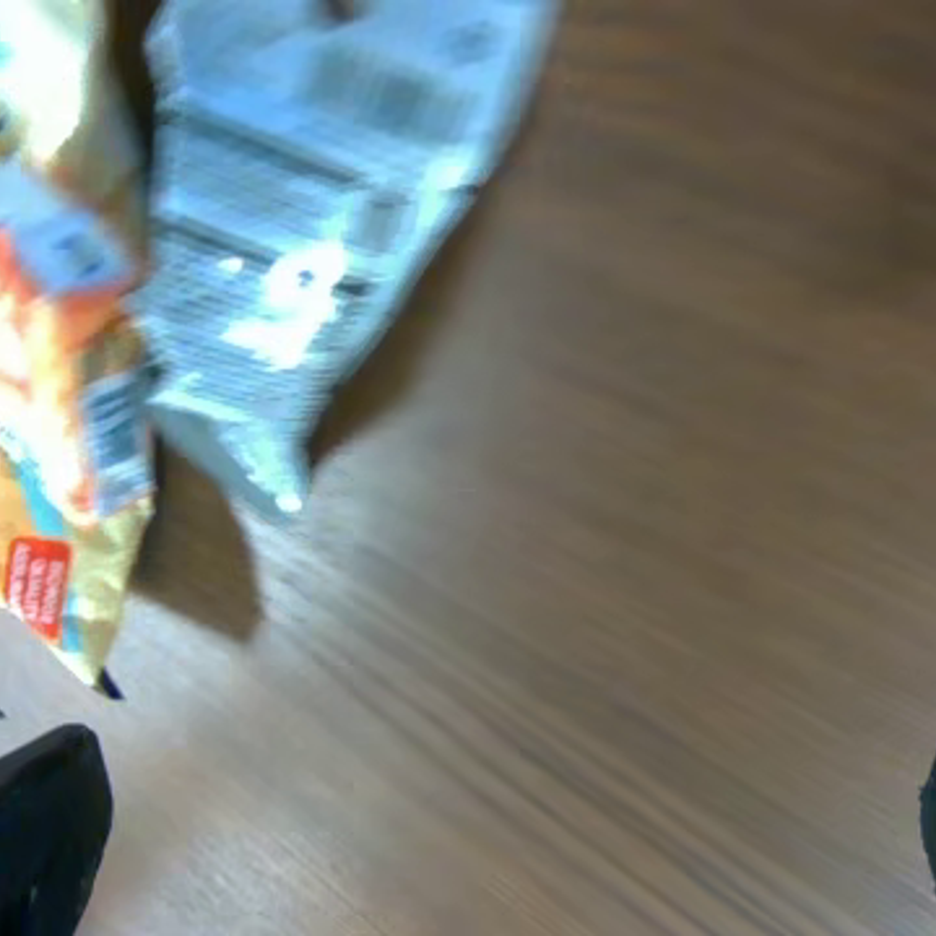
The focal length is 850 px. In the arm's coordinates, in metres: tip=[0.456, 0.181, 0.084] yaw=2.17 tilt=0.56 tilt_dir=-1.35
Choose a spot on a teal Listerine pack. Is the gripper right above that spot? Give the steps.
Teal Listerine pack: pixel (344, 105)
Spot straight below the gripper: (740, 553)
Gap right in the picture ≈ -0.079 m
Gap up in the picture ≈ 0.088 m
Picture right, in the arm's axes = (cos(yaw), sin(yaw)) = (cos(2.17), sin(2.17)) = (-0.564, 0.826)
Picture up, in the arm's axes = (-sin(yaw), cos(yaw)) = (-0.826, -0.564)
Move = gap right × picture right + gap up × picture up = -0.079 × (-0.564, 0.826) + 0.088 × (-0.826, -0.564) = (-0.028, -0.115) m
New position = tip + move = (0.456, 0.181) + (-0.028, -0.115) = (0.428, 0.066) m
Distance to move = √((-0.028)² + (-0.115)²) = 0.118 m
Lined up (within 0.02 m)? 0.118 ≥ 0.02, so no
